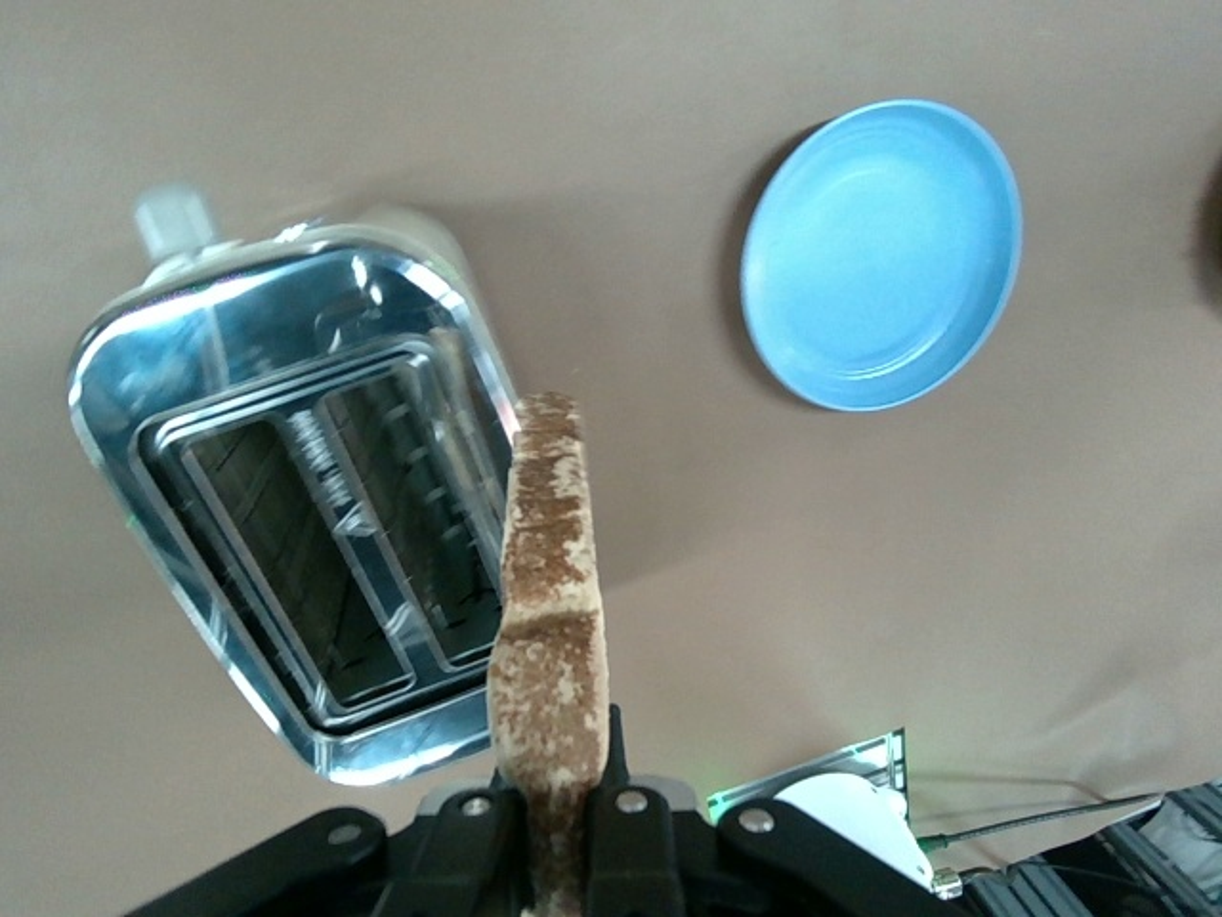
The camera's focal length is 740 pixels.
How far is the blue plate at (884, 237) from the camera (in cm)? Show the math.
Actual size ≈ 20.0 cm
Opposite edges: (770, 366), (994, 142)
Size in the image = √((994 - 770)² + (366 - 142)²) = 317 px
Distance from the camera = focal length · actual size / size in the image = 740 · 20.0 / 317 = 46.7 cm
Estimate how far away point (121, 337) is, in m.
0.258
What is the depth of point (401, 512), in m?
0.326
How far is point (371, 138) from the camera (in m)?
0.412
